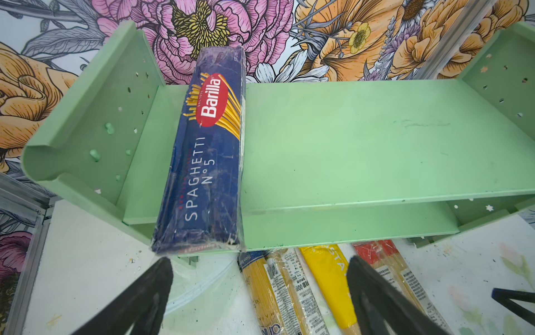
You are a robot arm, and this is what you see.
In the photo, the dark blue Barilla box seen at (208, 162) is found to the left of the gripper.
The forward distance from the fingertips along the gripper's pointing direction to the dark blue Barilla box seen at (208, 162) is 7.7 centimetres.
